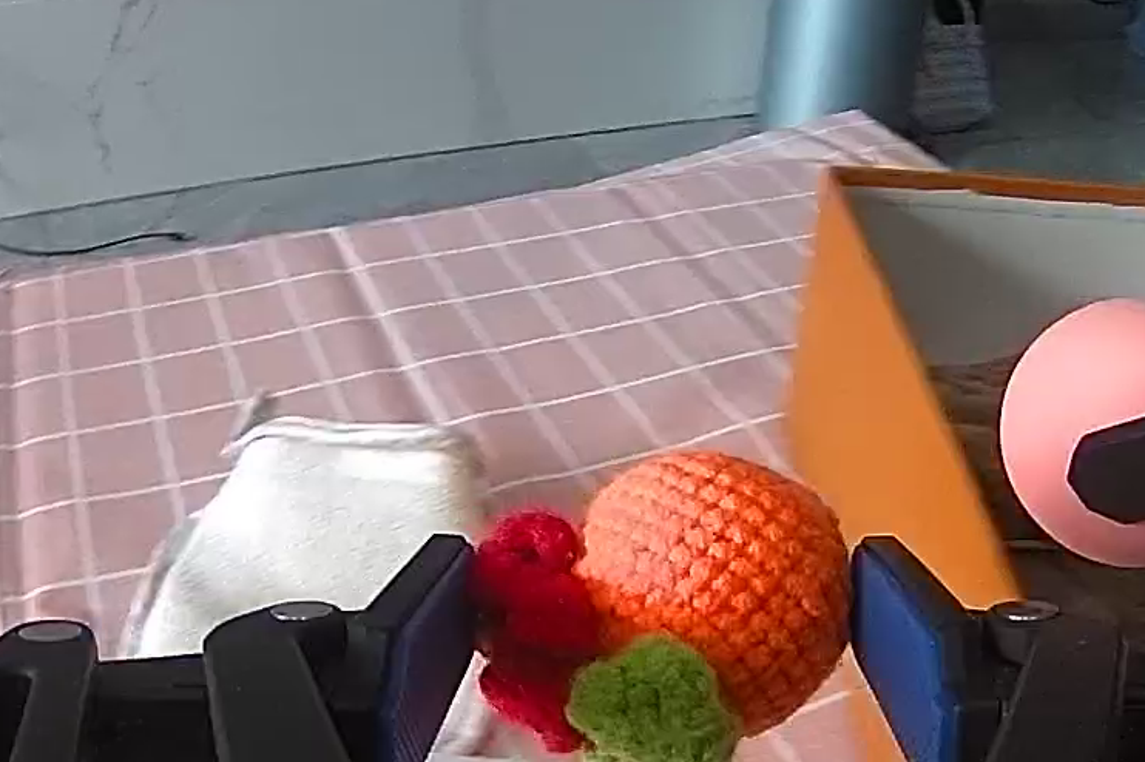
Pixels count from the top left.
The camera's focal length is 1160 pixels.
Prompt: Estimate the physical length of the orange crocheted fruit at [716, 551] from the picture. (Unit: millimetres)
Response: 38

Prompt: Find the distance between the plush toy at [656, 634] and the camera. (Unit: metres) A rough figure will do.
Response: 0.14

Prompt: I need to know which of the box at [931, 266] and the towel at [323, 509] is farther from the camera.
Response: box

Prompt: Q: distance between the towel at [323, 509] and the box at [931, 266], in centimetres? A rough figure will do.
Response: 25

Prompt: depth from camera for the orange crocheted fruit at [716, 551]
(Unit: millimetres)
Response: 137

